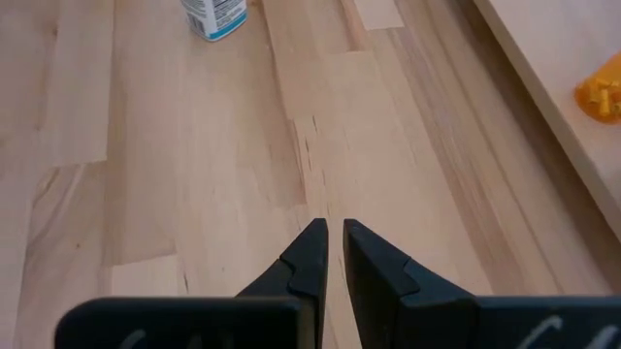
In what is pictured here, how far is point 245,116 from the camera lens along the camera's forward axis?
25.5 cm

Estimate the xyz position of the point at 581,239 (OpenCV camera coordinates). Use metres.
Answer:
(0.207, 0.047, 0.235)

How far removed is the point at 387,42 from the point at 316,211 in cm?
18.7

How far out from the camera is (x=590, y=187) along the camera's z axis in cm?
21.3

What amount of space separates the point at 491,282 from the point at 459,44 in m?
0.227

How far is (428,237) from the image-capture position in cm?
22.6

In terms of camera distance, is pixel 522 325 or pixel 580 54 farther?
pixel 580 54

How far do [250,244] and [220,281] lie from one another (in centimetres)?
3.0

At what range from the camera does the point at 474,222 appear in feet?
0.768

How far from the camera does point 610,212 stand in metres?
0.203

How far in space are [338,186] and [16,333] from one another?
21.7cm

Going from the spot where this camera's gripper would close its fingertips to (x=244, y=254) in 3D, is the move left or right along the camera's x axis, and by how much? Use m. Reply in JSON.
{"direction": "left", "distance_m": 0.054}

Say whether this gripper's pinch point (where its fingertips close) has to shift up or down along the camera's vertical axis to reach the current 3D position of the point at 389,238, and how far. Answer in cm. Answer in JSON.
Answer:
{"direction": "down", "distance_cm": 2.5}

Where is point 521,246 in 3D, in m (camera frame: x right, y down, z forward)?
(0.157, 0.051, 0.230)

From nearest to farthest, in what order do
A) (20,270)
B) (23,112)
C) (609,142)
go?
(20,270) → (609,142) → (23,112)

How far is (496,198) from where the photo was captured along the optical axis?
24.4 centimetres

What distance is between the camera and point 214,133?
247 mm

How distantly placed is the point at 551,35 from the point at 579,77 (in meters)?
0.044

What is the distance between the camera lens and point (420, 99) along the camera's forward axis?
0.277 meters

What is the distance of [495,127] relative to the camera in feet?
0.891

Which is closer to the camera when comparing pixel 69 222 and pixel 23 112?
pixel 69 222

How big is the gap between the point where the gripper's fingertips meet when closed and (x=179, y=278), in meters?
0.140

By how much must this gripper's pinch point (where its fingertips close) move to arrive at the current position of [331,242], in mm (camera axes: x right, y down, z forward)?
(5, 27, 110)

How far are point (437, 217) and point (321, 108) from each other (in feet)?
0.415

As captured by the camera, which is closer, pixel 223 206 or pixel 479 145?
pixel 223 206

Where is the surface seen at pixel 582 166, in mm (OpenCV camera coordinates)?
(190, -8, 216)

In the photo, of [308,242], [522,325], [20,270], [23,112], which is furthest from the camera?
[23,112]
